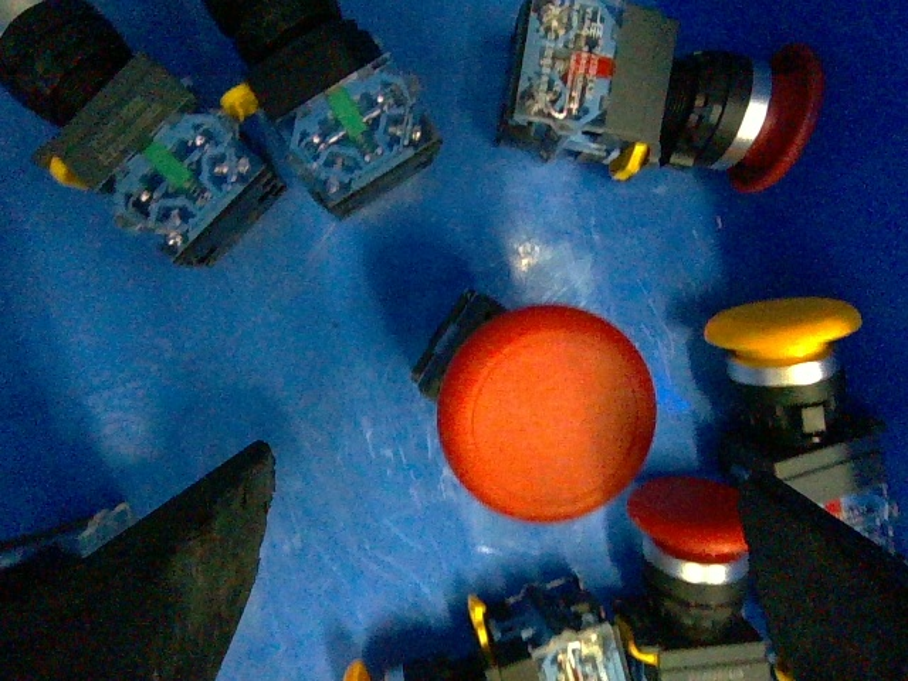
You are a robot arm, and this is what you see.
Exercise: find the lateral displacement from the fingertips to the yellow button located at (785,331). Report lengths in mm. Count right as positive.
77
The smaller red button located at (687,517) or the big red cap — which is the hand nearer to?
big red cap
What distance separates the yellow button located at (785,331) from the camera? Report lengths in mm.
145
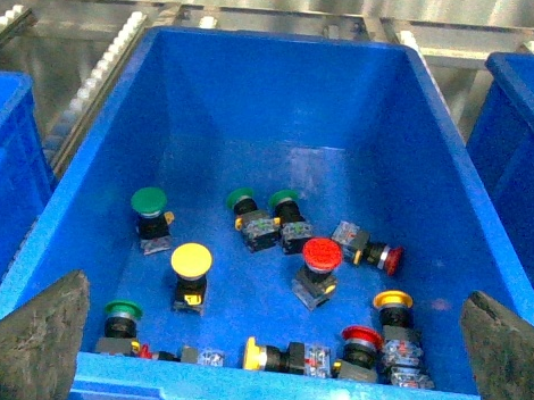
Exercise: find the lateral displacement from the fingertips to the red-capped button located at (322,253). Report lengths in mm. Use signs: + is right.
82
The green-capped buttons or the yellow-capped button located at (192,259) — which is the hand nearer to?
yellow-capped button
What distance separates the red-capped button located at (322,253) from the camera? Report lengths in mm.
455
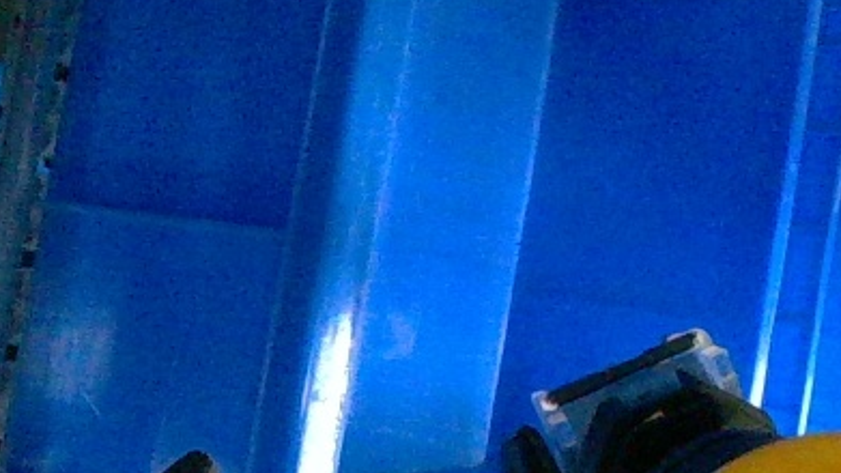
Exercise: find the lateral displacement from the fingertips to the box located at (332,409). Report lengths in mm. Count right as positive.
-42
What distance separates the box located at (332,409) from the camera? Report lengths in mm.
192
